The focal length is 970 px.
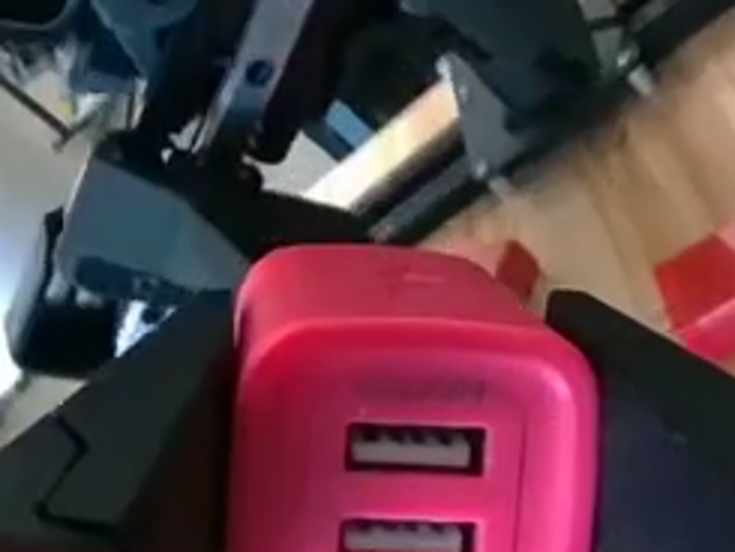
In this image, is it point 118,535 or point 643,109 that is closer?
point 118,535

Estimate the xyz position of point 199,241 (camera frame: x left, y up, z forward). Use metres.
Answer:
(0.031, 0.007, 0.178)

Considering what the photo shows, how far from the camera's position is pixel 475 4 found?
0.129 meters

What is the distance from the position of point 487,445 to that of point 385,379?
1.1cm

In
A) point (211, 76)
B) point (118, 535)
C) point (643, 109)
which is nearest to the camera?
point (118, 535)

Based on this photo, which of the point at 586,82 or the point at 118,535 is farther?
the point at 586,82

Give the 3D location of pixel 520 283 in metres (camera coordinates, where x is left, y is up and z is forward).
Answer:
(-0.084, -0.003, 0.553)

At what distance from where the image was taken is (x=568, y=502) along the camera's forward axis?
0.087 m

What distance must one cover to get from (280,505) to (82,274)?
0.392 ft

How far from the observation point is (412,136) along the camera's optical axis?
0.801 m

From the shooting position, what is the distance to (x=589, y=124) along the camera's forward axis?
2.049ft

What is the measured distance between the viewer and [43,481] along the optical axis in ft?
0.218

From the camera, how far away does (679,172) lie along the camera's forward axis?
1.748ft

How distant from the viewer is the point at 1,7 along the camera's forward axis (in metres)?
0.181

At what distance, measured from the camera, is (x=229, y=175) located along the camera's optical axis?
0.639 feet

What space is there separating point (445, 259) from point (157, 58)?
0.329 feet

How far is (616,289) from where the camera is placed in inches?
20.13

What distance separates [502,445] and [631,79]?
55.5cm

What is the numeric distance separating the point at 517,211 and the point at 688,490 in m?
0.553

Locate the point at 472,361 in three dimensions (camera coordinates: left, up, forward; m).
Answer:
(-0.009, -0.007, 0.084)

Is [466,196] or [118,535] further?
[466,196]

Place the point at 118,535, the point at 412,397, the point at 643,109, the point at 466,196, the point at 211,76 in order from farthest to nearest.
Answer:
the point at 466,196 → the point at 643,109 → the point at 211,76 → the point at 412,397 → the point at 118,535

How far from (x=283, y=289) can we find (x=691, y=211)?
447mm
